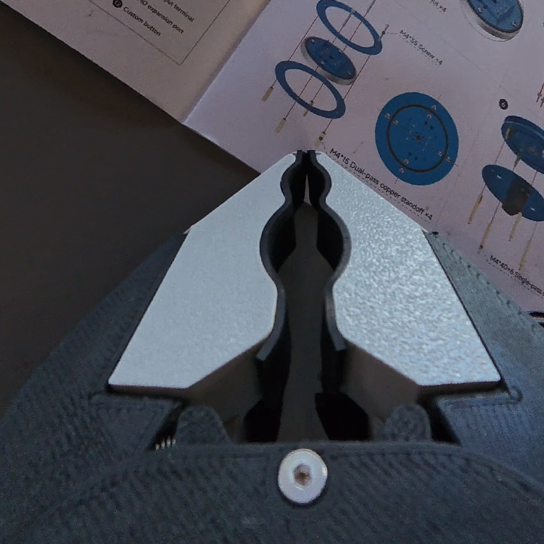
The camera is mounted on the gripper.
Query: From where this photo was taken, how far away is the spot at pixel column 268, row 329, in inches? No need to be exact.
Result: 3 in
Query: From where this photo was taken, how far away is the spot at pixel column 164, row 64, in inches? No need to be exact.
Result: 5 in
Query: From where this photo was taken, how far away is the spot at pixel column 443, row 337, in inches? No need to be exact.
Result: 3 in
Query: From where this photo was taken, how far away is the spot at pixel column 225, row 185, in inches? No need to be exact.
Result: 6 in
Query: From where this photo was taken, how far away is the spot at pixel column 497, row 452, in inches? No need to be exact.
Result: 2 in
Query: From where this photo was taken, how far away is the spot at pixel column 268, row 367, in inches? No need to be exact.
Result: 3 in
